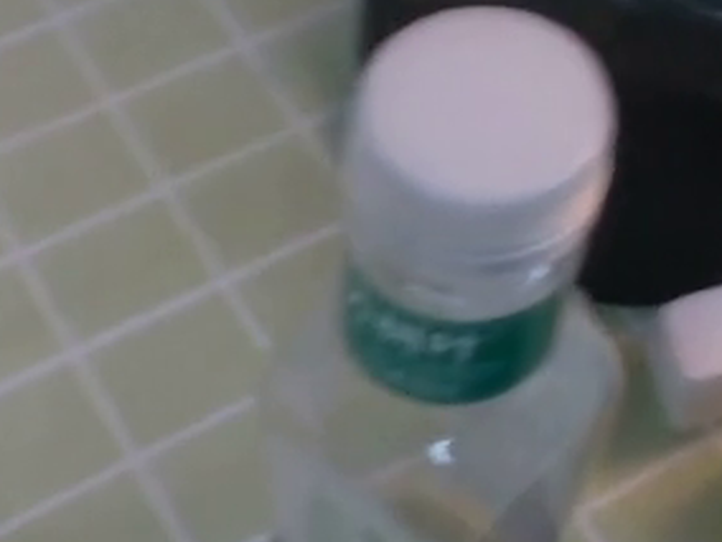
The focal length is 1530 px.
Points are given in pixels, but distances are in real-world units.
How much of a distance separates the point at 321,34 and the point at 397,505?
26.2 cm

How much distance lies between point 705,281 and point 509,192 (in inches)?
9.09

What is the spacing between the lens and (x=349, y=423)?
0.280 metres

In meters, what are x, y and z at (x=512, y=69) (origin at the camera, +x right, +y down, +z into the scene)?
(0.023, -0.030, 0.236)

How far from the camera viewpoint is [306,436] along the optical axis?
28.8 centimetres

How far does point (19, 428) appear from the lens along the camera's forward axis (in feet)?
1.409

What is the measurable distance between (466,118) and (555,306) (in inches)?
1.66

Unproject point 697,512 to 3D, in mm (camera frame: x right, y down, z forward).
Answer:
(91, 66, 411)

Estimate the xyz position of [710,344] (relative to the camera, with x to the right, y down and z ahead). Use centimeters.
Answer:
(9.3, 1.9, 40.4)

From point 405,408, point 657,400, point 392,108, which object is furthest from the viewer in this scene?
point 657,400

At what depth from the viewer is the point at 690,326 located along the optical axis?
16.03 inches

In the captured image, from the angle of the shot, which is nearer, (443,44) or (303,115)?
(443,44)

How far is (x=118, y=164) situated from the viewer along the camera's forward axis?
19.00 inches

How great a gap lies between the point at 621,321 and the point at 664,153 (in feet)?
0.176

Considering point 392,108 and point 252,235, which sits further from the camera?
point 252,235

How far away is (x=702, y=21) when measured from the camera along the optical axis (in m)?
0.459

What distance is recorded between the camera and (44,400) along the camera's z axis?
43.4 cm

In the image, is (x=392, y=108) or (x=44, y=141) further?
(x=44, y=141)

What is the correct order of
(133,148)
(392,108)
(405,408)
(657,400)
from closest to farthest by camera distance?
(392,108) → (405,408) → (657,400) → (133,148)

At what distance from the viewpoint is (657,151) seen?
0.462 m

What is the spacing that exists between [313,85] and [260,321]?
0.091m

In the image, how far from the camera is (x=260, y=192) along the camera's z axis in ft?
1.563
